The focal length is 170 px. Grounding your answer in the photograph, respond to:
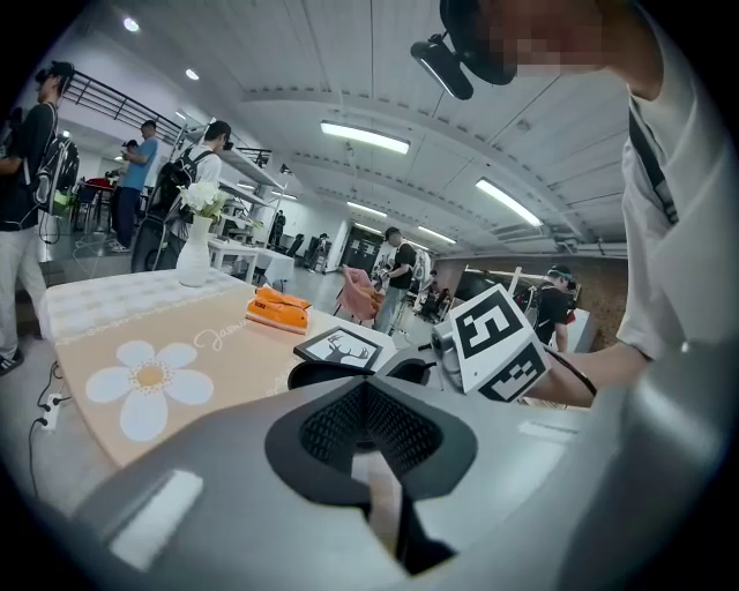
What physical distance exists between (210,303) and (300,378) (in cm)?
34.7

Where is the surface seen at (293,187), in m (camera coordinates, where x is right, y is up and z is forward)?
(-2.080, 3.084, 4.464)

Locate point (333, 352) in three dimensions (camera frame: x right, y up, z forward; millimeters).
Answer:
(-72, -136, 379)

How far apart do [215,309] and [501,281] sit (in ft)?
14.739

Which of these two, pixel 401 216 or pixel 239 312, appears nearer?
pixel 239 312

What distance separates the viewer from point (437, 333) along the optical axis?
169 mm

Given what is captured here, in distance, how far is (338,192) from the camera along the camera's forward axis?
14.963 feet

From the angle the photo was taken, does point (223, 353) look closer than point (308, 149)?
Yes

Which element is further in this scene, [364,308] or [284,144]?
[284,144]

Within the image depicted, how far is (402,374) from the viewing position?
0.203m

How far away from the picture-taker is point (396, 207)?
14.667 ft

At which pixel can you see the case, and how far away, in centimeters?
(336, 373), 28.3 centimeters

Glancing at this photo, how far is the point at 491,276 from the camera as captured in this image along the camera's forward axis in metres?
3.494

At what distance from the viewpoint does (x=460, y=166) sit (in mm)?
2169

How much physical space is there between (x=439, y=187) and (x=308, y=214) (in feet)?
11.542

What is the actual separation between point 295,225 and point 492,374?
5505mm

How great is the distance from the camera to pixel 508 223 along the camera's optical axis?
303.3cm

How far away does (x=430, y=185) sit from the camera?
10.129ft
